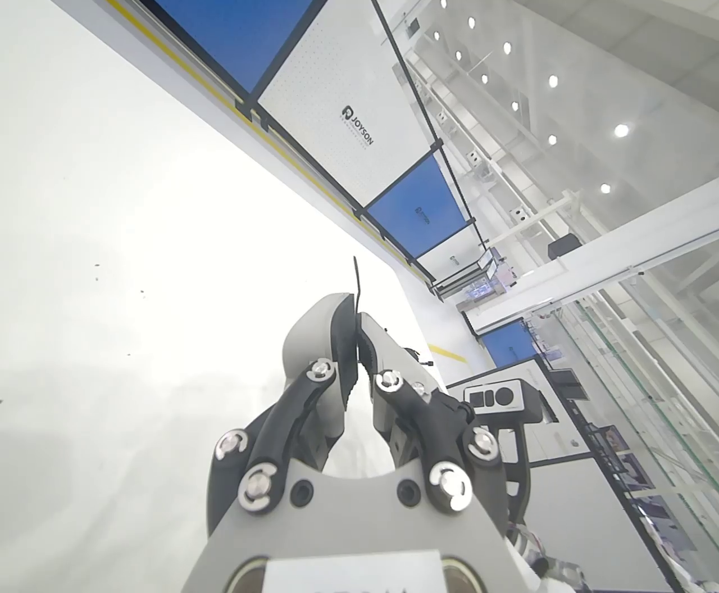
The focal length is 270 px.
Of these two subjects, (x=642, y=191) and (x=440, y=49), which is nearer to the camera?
(x=642, y=191)

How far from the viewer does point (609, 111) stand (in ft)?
10.927

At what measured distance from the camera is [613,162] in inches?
143.65

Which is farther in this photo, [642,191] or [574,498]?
[642,191]

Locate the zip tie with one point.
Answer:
(356, 279)

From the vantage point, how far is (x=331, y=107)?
201.8 cm

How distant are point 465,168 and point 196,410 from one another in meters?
6.238

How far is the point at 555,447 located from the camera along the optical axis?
830mm

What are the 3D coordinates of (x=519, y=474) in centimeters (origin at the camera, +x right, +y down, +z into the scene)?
(14.3, 14.0, 21.7)

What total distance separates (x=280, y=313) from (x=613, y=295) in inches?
238.71

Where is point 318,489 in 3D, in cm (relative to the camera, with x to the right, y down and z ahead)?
(-0.9, 4.5, 6.4)

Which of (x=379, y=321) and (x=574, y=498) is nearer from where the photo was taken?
(x=379, y=321)

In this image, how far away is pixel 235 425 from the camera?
0.636 ft

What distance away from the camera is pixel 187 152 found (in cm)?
29.5

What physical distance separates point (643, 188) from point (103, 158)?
561.1cm

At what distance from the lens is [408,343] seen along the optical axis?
1.884ft

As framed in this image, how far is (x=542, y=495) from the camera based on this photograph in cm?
82.7
